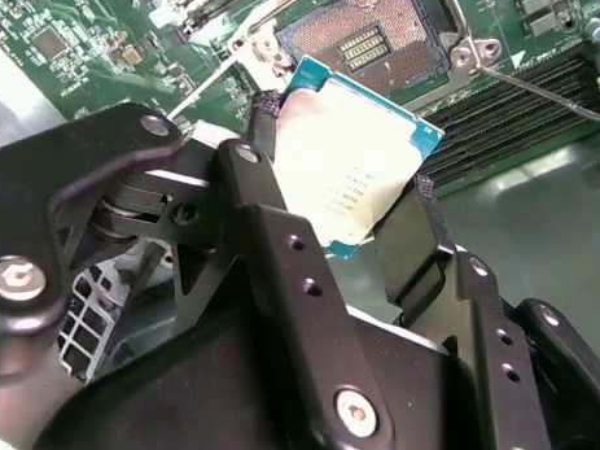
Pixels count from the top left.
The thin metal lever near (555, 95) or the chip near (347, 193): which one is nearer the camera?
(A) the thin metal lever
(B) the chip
B
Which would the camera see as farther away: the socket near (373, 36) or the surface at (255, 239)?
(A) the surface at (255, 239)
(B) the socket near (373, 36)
B
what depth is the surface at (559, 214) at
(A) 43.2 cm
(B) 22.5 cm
B
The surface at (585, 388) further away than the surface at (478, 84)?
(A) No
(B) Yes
A
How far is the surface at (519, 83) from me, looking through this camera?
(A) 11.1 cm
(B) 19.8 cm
B
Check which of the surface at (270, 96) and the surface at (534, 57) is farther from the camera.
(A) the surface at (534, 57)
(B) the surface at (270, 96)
A
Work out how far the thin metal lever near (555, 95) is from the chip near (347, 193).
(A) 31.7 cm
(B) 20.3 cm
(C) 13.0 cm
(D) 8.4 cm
C
